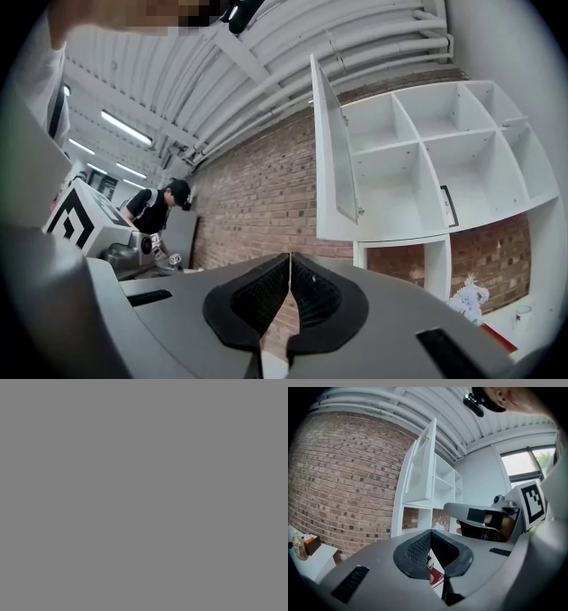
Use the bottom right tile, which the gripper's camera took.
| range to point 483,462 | 1080 millimeters |
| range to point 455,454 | 1311 millimeters |
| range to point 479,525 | 80 millimeters |
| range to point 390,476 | 652 millimeters |
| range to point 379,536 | 521 millimeters |
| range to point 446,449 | 1203 millimeters |
